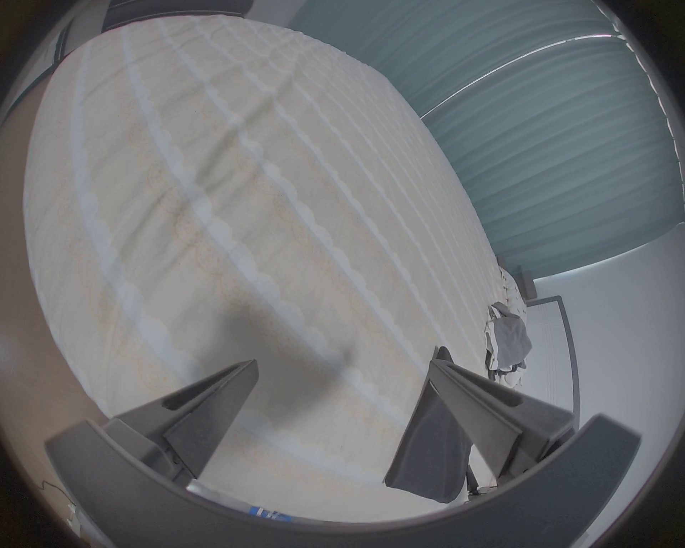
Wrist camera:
Query: Can you estimate how far pixel 371,108 is from pixel 503,261, in mm?
Result: 1729 millimeters.
Query: Give an estimate of the distance between pixel 431,199 and pixel 487,183. Answer in mm.
Result: 1227 millimeters.
Query: From the camera, how far is pixel 190,362, in mm?
Result: 87 millimeters.
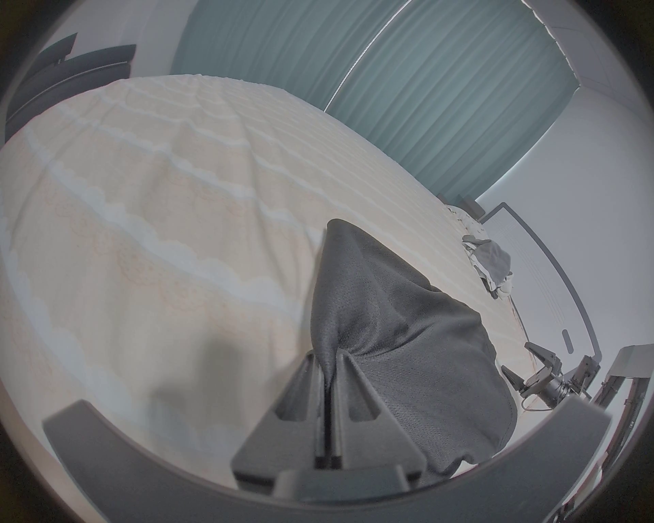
Query: Can you estimate how far pixel 405,232 is from pixel 317,257, in mm?
Result: 214 millimeters.
Query: Give an estimate of the distance between pixel 449,211 and pixel 462,152. Answer in mm.
Result: 647 millimeters.
Query: From the camera, how far is pixel 449,211, in mm?
Result: 1195 millimeters.
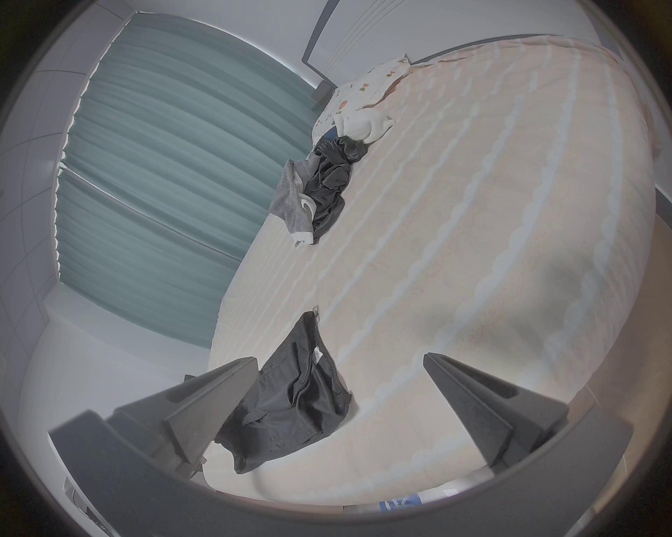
Query: Can you estimate how far pixel 192,337 is from pixel 372,204, in mm?
Result: 2878 millimeters.
Query: Give an estimate of the distance between pixel 303,353 and pixel 266,354. Answer in mm.
Result: 188 millimeters.
Query: From the camera, how far is pixel 354,160, in mm?
Result: 456 millimeters.
